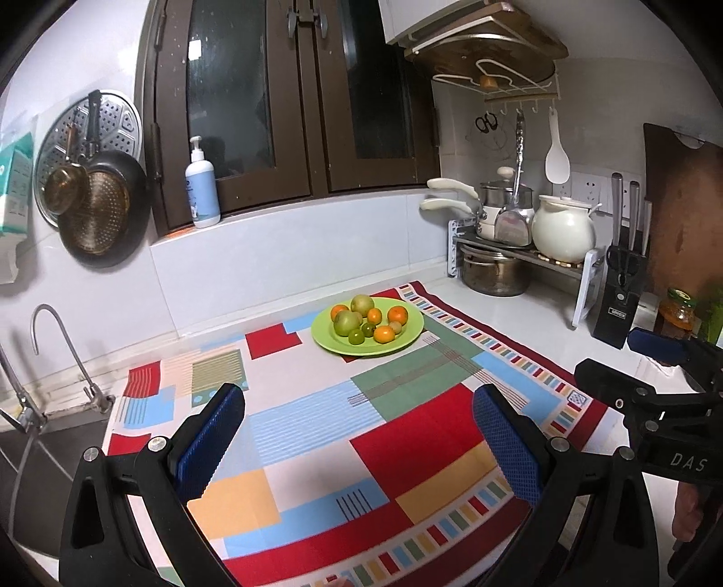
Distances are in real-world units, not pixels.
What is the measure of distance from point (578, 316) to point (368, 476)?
49.4cm

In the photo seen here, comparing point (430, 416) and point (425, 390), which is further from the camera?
point (425, 390)

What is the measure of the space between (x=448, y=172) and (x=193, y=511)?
934mm

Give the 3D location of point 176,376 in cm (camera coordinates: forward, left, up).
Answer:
(45.0, 35.7, -13.9)

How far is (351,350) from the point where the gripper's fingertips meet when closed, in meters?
0.348

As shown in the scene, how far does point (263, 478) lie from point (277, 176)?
57.6cm

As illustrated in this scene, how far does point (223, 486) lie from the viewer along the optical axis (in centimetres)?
25.4

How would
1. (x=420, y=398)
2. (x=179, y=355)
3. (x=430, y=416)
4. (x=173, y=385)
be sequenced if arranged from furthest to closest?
(x=179, y=355), (x=173, y=385), (x=420, y=398), (x=430, y=416)

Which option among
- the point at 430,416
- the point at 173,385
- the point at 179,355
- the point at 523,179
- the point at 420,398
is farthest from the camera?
the point at 523,179

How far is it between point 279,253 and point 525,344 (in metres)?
0.524

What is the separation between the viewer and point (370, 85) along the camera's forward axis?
556 mm

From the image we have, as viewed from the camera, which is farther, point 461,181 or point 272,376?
point 461,181

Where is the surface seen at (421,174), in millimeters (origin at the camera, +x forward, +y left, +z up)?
(717, -181, 379)

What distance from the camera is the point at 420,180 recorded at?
72.3 cm

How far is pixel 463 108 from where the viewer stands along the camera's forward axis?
59.3 cm

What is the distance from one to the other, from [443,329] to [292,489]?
40.1 cm

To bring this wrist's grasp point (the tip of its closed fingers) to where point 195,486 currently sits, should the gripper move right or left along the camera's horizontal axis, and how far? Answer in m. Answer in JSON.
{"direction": "left", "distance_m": 0.050}

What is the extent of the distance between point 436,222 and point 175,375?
0.735 meters

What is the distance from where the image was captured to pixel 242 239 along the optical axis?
51.0 centimetres

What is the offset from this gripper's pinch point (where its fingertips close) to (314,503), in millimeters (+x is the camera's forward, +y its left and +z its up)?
(110, 46, -177)

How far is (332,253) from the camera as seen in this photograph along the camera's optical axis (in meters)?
0.613

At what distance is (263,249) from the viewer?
21.13 inches

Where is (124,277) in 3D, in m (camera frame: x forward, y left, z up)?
(0.408, 0.469, 0.059)

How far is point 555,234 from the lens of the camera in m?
0.441

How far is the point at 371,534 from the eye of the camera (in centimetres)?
20.3

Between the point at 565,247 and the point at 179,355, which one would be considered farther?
the point at 179,355

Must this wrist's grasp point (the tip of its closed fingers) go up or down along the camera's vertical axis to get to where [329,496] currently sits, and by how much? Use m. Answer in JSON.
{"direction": "down", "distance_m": 0.171}
